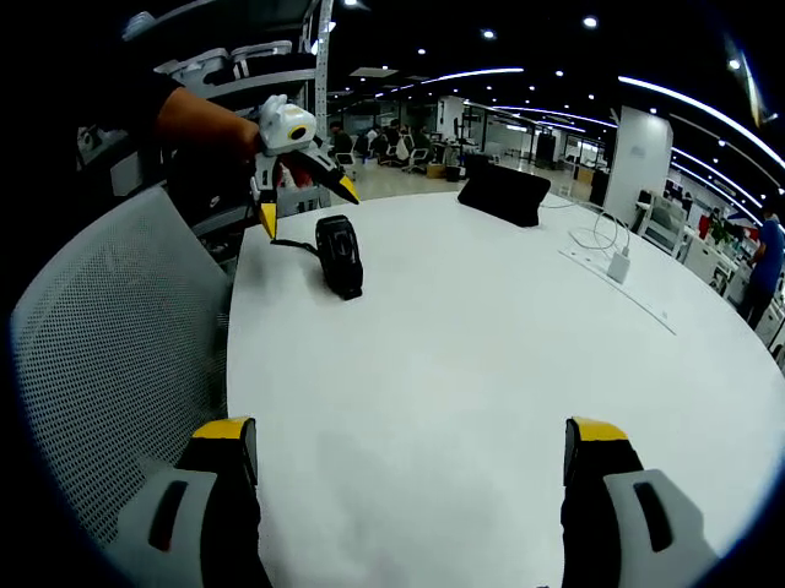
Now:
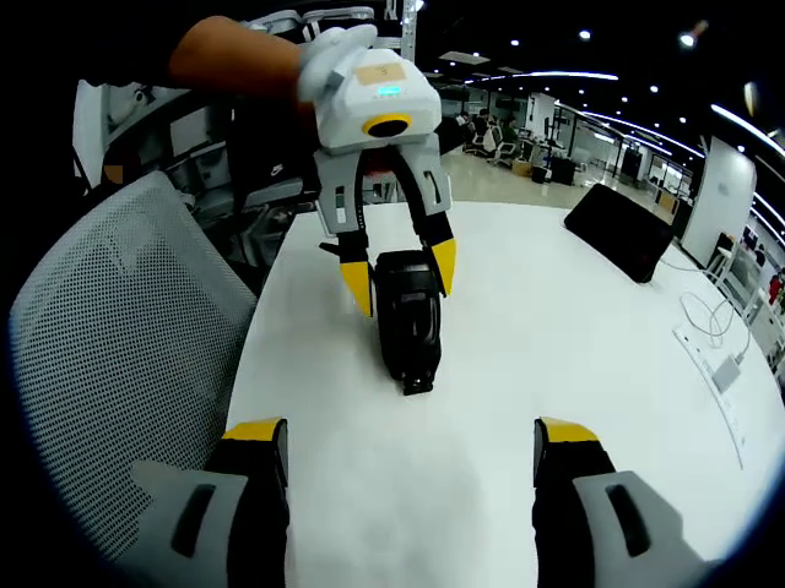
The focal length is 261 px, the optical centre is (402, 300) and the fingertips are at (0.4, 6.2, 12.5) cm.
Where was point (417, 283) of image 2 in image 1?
[341, 226]
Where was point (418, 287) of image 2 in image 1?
[342, 228]
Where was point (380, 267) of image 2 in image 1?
[319, 225]
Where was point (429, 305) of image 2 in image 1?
[350, 238]
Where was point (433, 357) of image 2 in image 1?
[357, 271]
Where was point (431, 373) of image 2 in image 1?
[358, 282]
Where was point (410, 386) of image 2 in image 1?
[347, 294]
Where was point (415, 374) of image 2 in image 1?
[349, 284]
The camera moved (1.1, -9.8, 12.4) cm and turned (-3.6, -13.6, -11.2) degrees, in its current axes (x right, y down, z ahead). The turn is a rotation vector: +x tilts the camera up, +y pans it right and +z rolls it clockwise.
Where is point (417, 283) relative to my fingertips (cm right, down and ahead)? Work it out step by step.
Same point in image 1: (341, 226)
Lens distortion: too large to triangulate
Depth by eye ≈ 17.6 cm
Right of the camera = (x - centre x) · depth / focal length = (417 - 402) · 17.6 / 261 = 1.0 cm
Down from the camera = (y - centre y) · depth / focal length = (283 - 300) · 17.6 / 261 = -1.1 cm
Offset = (right, down, depth) - fingertips = (1.0, -1.1, 17.6) - (0.4, 6.2, 12.5) = (0.6, -7.3, 5.1) cm
If I closed now, would that point be between the fingertips? no
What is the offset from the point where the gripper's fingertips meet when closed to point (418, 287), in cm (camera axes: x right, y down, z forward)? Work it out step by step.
Same point in image 1: (342, 228)
Lens distortion: small
Without the rotation = (342, 228) rotated by (3.6, 13.6, 11.2) degrees = (421, 207)
Disparity in y = 207 - 287 = -80 px
Pixels from centre = 207 - 300 = -93 px
Depth = (focal length · move down - pixels from centre · move ahead) / disparity = (261 · (-9.8) - (-93) · 12.4) / (-80) = (-2557.8 - (-1153.2)) / (-80) = -1404.6 / (-80) = 17.6 cm
Right of the camera = (x - centre x) · depth / focal length = (418 - 402) · 17.6 / 261 = 1.1 cm
Down from the camera = (y - centre y) · depth / focal length = (287 - 300) · 17.6 / 261 = -0.9 cm
Offset = (right, down, depth) - fingertips = (1.1, -0.9, 17.6) - (0.4, 6.2, 12.5) = (0.7, -7.1, 5.1) cm
If I closed now, would that point be between the fingertips? no
